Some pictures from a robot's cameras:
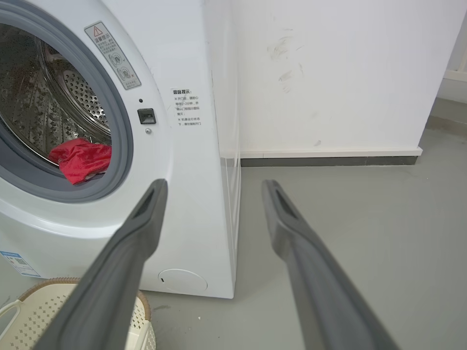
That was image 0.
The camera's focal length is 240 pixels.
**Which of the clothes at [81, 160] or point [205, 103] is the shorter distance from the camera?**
The nearer one is point [205, 103].

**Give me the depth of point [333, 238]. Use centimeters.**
It's about 73.1 cm away.

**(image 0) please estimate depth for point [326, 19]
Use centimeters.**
Somewhere near 72.4 cm.

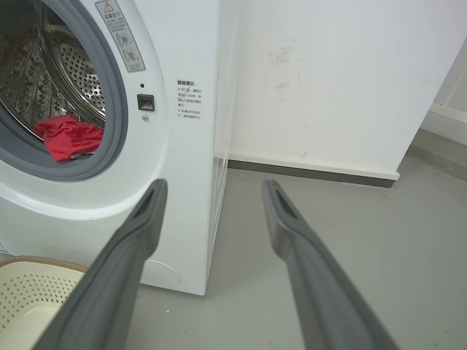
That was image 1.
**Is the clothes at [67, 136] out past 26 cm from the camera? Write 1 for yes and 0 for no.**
1

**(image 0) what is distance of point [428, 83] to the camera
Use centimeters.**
Roughly 81.1 cm from the viewpoint.

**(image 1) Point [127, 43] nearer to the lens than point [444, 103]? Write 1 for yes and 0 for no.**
1

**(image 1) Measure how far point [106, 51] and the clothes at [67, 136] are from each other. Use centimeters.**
24.1 cm or so.

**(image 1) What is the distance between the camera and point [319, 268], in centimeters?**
Roughly 7.1 cm.

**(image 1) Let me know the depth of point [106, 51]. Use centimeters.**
Roughly 28.5 cm.

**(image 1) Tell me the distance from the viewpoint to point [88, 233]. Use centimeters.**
Roughly 47.0 cm.

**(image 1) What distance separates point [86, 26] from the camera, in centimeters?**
Looks like 26.7 cm.

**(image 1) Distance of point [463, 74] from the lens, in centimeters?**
Point [463, 74] sits about 112.5 cm away.

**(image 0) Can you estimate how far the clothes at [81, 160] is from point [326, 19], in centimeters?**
Roughly 77.5 cm in a straight line.

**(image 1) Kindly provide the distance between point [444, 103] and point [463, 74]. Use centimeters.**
Around 14.2 cm.

